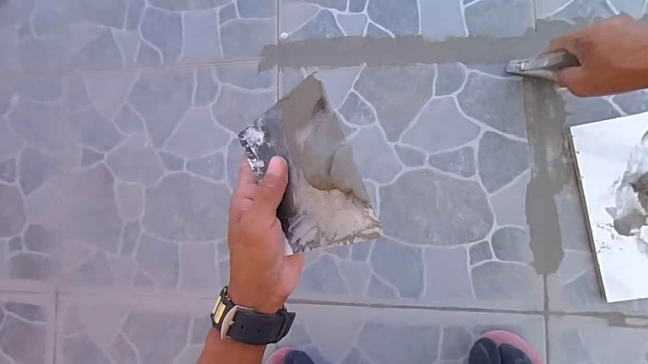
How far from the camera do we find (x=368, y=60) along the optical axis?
0.485 metres

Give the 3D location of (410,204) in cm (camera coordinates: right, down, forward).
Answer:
(13.5, 3.5, 46.6)

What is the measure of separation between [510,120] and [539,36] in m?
0.132

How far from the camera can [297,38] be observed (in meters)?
0.501

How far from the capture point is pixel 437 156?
0.464 metres

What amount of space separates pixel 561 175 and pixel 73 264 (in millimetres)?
820

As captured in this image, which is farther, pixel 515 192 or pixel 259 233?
pixel 515 192

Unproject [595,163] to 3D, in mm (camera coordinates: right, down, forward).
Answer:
(392, -27, 429)

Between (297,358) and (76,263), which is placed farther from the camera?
(76,263)

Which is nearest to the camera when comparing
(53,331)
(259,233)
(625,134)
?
(259,233)

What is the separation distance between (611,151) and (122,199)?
775 millimetres

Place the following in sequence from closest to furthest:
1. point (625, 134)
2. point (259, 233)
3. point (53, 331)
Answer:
point (259, 233) < point (625, 134) < point (53, 331)

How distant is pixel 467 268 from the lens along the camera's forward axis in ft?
1.485

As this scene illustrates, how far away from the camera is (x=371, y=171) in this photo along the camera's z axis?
478mm

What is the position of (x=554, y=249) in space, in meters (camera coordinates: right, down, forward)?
(0.340, 0.100, 0.438)

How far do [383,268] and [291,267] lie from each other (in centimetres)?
23.9

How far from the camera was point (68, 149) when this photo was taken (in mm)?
544

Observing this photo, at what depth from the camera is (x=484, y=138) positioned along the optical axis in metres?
0.457

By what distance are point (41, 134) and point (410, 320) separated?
0.725 m

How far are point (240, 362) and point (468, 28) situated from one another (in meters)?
0.539

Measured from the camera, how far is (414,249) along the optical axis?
1.515 feet

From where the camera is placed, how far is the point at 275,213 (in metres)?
0.256

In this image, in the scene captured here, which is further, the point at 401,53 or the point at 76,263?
the point at 76,263
